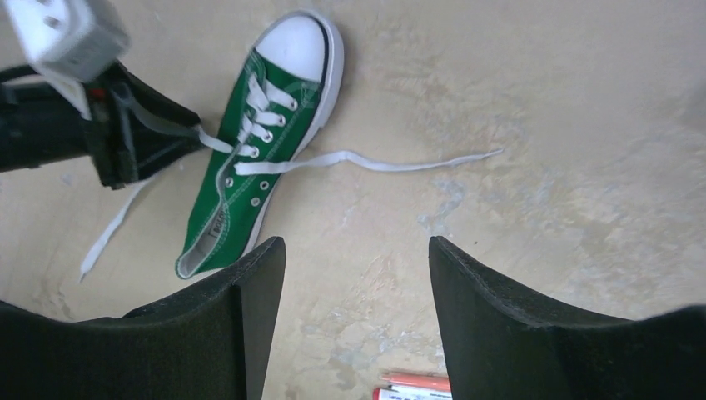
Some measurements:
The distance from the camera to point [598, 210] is 312 millimetres.
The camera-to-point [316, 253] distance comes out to 366 millimetres.
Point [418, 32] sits 324 millimetres from the camera.
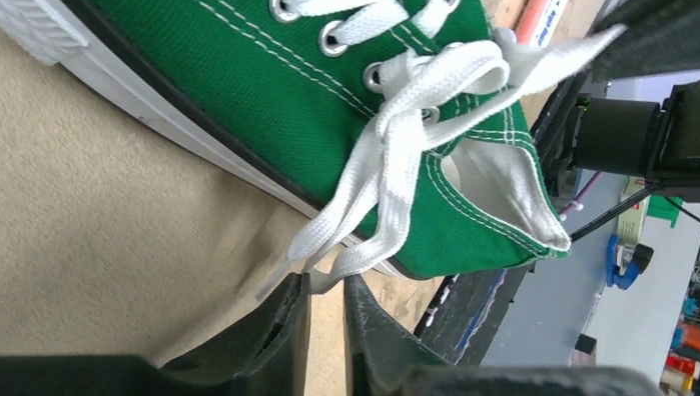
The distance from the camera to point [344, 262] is 132 millimetres.
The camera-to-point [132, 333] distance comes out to 122 millimetres.
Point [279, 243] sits 159 millimetres from the camera.
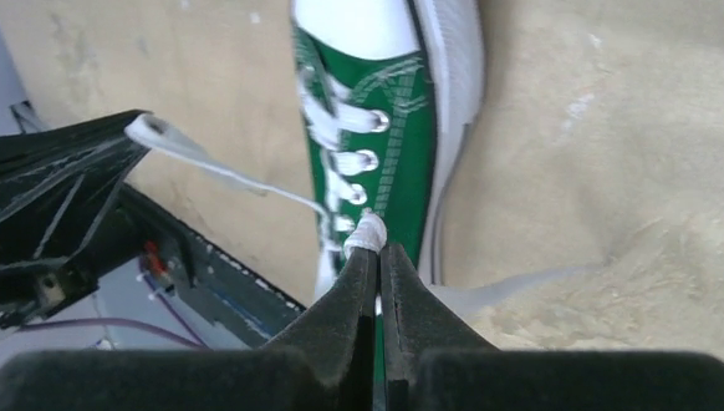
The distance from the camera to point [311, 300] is 426 millimetres.
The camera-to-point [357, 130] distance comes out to 212 millimetres.
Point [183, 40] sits 367 millimetres from the camera.
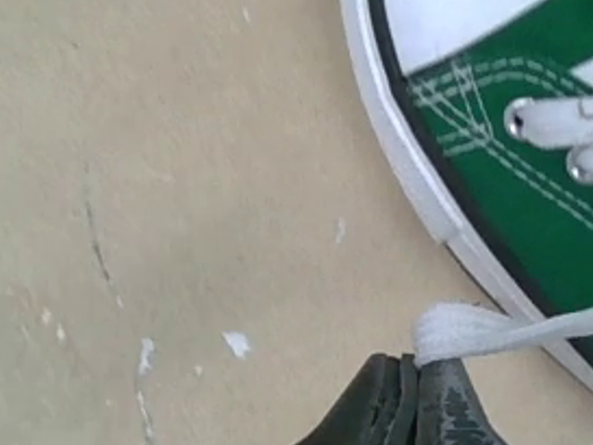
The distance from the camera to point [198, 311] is 236 millimetres.
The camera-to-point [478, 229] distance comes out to 207 millimetres.
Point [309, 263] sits 235 millimetres from the camera.
